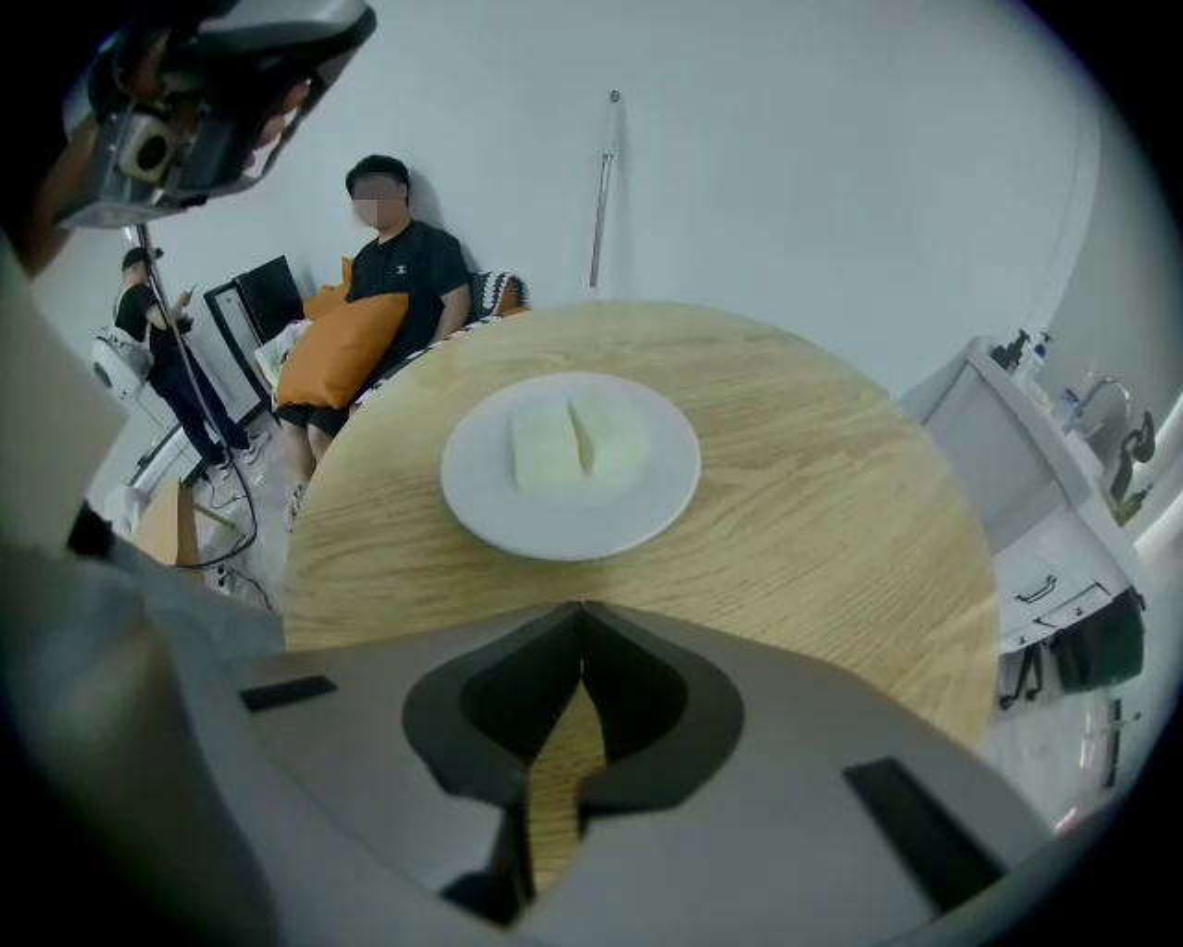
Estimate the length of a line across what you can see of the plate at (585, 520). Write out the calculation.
True size ≈ 15.1 cm
Edge pixels: (440, 467), (699, 467)
Apparent size = 699 - 440 = 259 px
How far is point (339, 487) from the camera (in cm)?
15.5
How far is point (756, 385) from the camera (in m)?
0.225
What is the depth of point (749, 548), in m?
0.127
